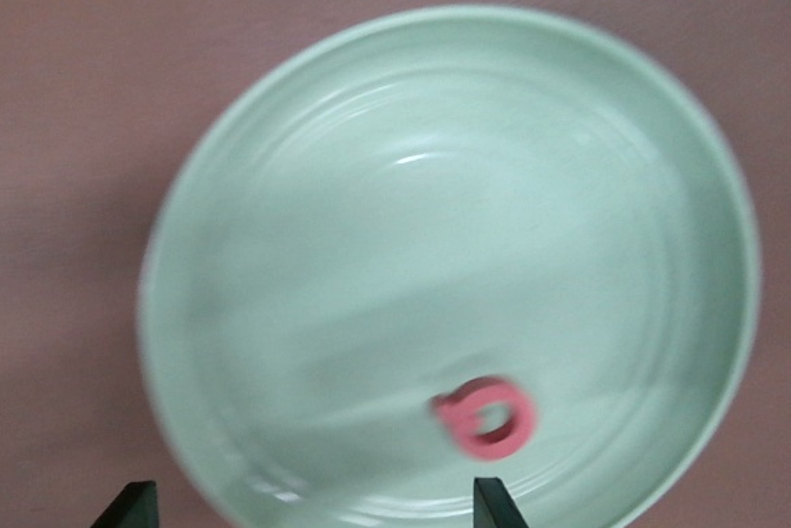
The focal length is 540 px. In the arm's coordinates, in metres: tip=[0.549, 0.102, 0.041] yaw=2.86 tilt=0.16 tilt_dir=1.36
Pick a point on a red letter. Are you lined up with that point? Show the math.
Red letter: pixel (488, 416)
Going straight down, the gripper lands at: (319, 423)
Gap right in the image ≈ 0.065 m
Gap up in the image ≈ 0.000 m
Image right, in the arm's axes = (cos(yaw), sin(yaw)) = (cos(2.86), sin(2.86)) = (-0.961, 0.278)
Image up, in the arm's axes = (-sin(yaw), cos(yaw)) = (-0.278, -0.961)
Move = gap right × image right + gap up × image up = 0.065 × (-0.961, 0.278) + 0.000 × (-0.278, -0.961) = (-0.062, 0.018) m
Goal = tip + move = (0.549, 0.102) + (-0.062, 0.018) = (0.487, 0.120) m
Length of the move = √((-0.062)² + 0.018²) = 0.065 m
Lined up (within 0.02 m)? 0.065 ≥ 0.02, so no
